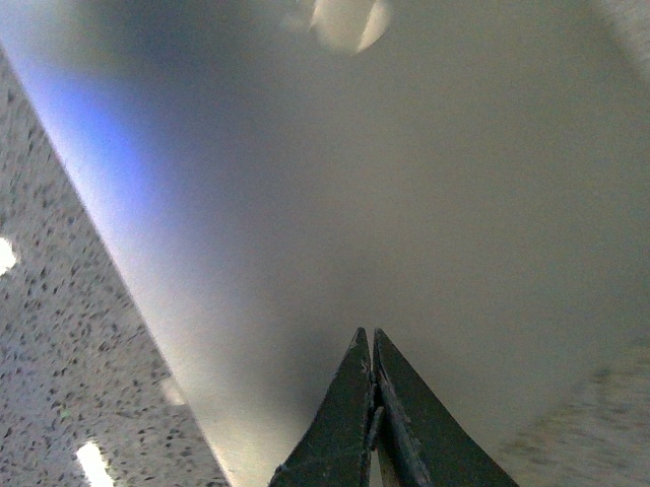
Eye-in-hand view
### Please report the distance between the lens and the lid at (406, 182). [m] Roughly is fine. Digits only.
0.15

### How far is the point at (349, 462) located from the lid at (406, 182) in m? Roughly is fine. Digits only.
0.11

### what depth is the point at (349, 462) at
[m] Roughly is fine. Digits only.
0.06

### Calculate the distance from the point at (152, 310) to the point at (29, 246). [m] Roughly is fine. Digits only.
0.05

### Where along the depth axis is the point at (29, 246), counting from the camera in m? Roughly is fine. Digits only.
0.14

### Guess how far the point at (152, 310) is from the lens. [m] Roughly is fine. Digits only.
0.13

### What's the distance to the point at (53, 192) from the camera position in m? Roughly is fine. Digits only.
0.14

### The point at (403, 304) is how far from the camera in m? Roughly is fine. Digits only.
0.13

